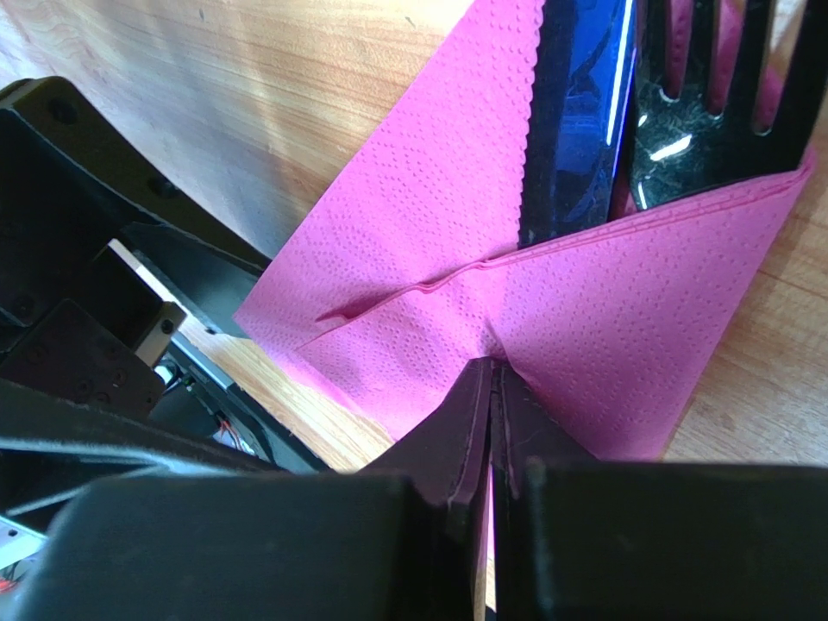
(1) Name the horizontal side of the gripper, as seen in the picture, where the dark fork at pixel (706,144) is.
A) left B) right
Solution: B
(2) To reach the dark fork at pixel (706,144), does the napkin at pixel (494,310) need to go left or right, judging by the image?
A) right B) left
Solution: A
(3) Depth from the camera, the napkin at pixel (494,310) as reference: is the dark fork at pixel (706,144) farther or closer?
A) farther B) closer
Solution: B
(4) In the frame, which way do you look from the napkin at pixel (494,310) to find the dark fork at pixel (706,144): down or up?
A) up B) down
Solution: A
